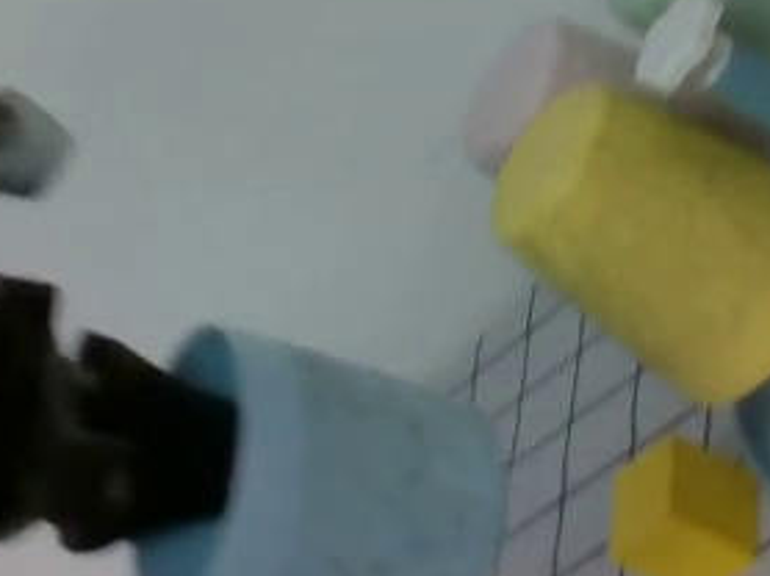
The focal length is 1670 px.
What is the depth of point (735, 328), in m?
0.432
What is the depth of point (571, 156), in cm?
43.6
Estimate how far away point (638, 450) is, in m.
0.593
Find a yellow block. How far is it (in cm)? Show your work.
Pixel: (682, 502)
Opposite edges: (615, 487), (753, 550)
Size in pixels = √((753 - 615)² + (550 - 487)²) = 152 px
Physical size ≈ 4.6 cm
Distance from the camera = focal length × physical size / size in pixels = 1670 × 4.6 / 152 = 50.5 cm
